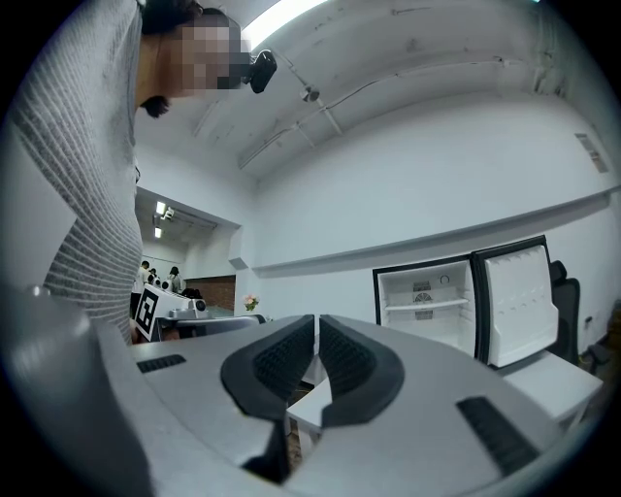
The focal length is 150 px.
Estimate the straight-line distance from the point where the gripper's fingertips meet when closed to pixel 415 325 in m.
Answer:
0.833

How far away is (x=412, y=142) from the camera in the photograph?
45.40 inches

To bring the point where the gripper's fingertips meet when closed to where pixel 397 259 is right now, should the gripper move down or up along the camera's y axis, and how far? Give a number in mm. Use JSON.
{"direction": "down", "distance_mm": 74}

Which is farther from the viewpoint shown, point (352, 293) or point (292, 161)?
point (292, 161)

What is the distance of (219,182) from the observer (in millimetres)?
2055

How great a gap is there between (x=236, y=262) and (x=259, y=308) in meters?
0.811

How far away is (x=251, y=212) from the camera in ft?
7.993

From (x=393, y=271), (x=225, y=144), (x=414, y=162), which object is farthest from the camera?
(x=225, y=144)

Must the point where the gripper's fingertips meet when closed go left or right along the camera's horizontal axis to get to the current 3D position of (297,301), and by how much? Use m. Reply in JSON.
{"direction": "left", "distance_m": 0.171}

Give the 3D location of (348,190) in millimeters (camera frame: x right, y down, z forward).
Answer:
(380, -570, 1468)

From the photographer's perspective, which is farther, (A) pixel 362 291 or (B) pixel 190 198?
(B) pixel 190 198

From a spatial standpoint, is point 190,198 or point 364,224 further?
point 190,198

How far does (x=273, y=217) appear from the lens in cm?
209.2

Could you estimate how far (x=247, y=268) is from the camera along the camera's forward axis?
213.9 centimetres

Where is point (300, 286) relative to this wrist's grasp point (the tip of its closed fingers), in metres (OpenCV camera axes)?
(-0.137, 0.437, 1.569)

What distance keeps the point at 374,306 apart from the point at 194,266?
5273mm

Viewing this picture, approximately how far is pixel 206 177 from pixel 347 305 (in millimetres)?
2631

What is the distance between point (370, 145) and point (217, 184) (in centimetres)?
226.2

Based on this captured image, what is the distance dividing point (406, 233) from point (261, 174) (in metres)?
2.594

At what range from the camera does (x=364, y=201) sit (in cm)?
133.9

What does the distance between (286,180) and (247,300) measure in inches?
69.78

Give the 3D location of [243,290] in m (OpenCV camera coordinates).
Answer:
(-1.066, 0.702, 2.075)

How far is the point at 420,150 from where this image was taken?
109.6cm

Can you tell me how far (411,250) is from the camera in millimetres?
1103

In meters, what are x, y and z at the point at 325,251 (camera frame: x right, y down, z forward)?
(0.129, 0.070, 1.461)

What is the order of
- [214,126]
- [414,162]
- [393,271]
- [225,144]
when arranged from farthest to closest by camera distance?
[225,144], [214,126], [414,162], [393,271]

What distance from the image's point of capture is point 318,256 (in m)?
1.503
